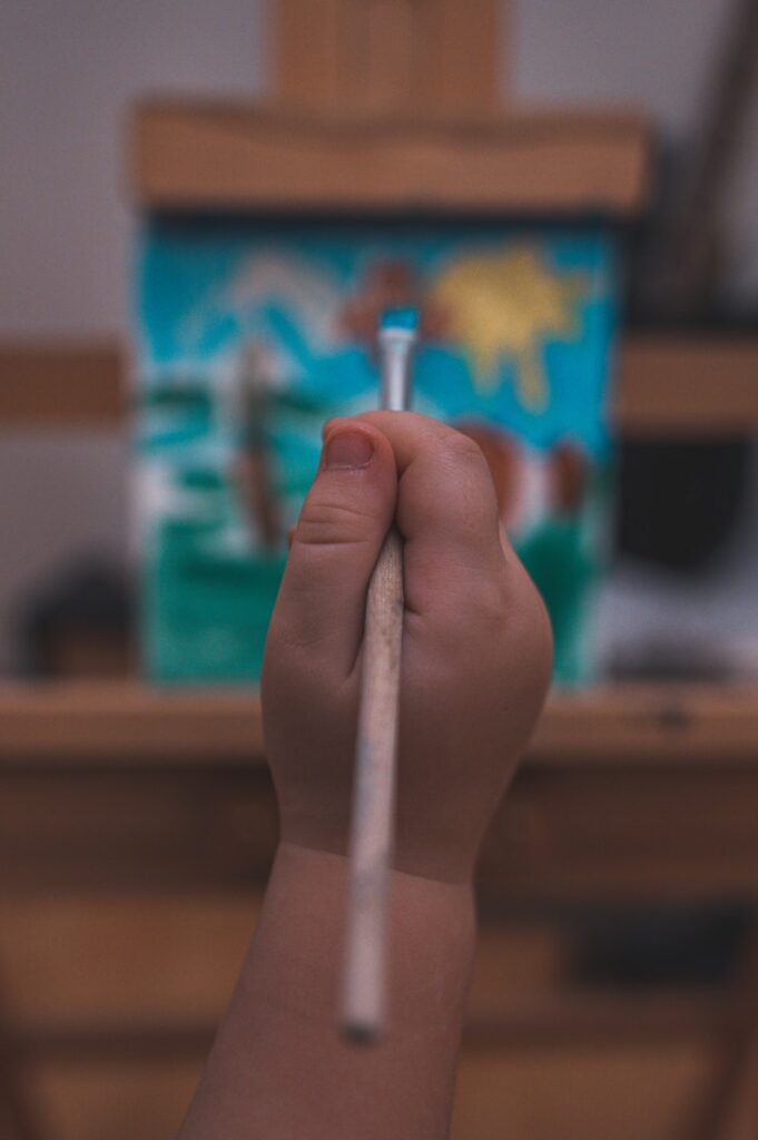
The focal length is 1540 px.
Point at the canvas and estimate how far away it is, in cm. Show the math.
Location: (318, 363)
Opposite edges: (140, 465), (612, 332)
Size in the image = √((612 − 140)² + (465 − 332)²) = 490 px
True size ≈ 31.4 cm
Distance = focal length × true size ÷ size in the image = 1540 × 31.4 ÷ 490 = 98.7 cm
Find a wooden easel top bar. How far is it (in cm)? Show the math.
Location: (385, 159)
Opposite edges: (135, 155), (646, 164)
Size in the image = √((646 − 135)² + (164 − 155)²) = 511 px
True size ≈ 31.6 cm
Distance = focal length × true size ÷ size in the image = 1540 × 31.6 ÷ 511 = 95.2 cm
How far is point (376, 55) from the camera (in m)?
1.119
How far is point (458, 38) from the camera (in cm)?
111.6
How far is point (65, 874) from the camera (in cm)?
92.7
